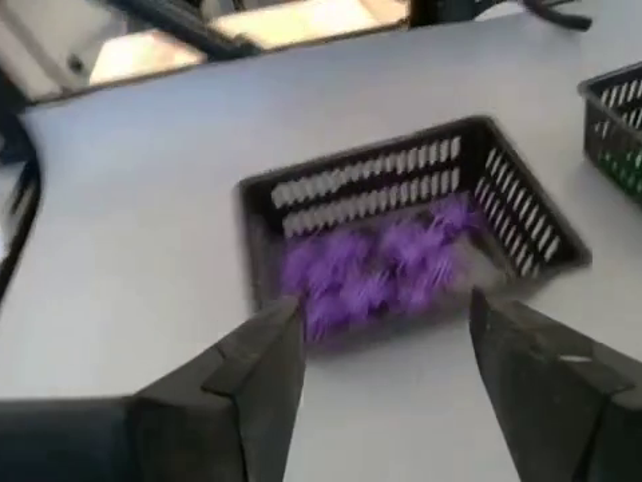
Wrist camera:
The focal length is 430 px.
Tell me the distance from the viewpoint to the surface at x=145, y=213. 32 cm.
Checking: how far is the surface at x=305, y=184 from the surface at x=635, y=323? 19 cm.
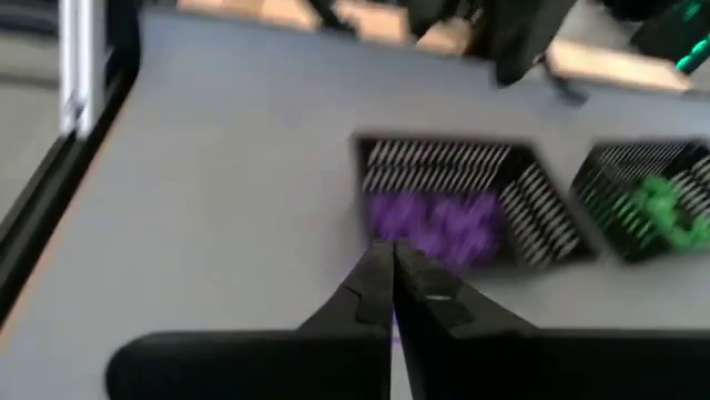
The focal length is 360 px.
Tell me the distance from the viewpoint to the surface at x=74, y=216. 24 cm.
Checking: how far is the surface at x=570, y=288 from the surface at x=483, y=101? 22 cm.
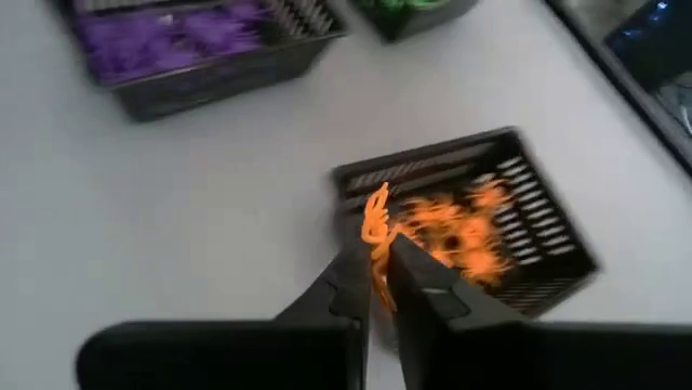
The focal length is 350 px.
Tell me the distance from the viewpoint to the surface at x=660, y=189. 38 cm.
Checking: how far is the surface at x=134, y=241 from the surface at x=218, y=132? 8 cm.
